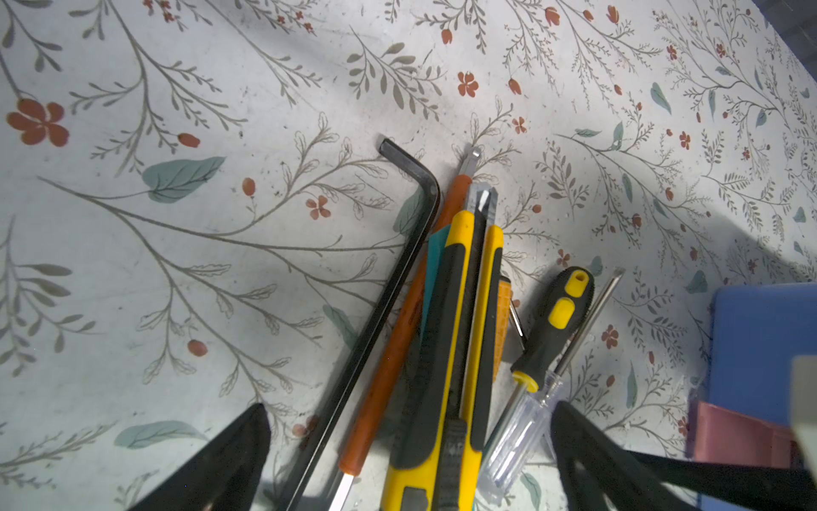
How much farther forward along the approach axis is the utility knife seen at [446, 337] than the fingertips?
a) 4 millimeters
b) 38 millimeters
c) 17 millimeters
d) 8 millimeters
b
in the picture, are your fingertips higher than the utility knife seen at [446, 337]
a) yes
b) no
b
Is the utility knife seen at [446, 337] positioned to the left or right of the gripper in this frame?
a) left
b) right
b
